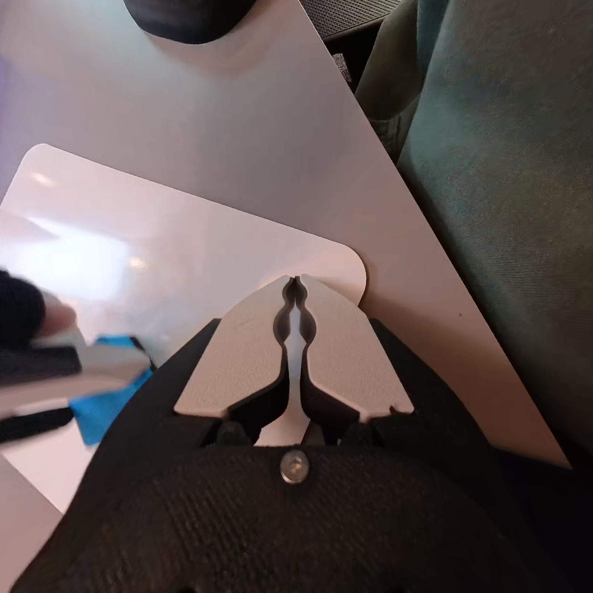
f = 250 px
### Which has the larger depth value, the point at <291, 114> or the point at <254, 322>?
The point at <291, 114>

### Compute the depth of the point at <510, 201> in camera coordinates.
~0.100m

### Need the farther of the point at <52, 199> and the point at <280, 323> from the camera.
The point at <52, 199>

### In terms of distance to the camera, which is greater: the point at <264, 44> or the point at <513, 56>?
The point at <264, 44>

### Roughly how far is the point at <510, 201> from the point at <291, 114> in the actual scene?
~0.139m

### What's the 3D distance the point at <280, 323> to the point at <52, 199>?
~0.248m

